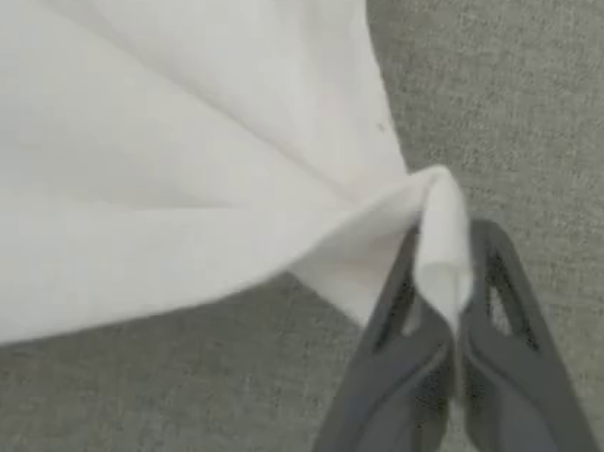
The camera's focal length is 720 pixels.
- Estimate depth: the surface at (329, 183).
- 133 millimetres.
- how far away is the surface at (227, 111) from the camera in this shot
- 145 millimetres.
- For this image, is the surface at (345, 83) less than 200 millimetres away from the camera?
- Yes.
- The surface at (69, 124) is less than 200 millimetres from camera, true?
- Yes.
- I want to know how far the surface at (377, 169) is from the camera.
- 136 millimetres.
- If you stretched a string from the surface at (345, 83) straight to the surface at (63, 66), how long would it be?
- 53 millimetres.
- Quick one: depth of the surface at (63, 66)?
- 147 millimetres.
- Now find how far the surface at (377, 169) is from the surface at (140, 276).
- 47 millimetres.
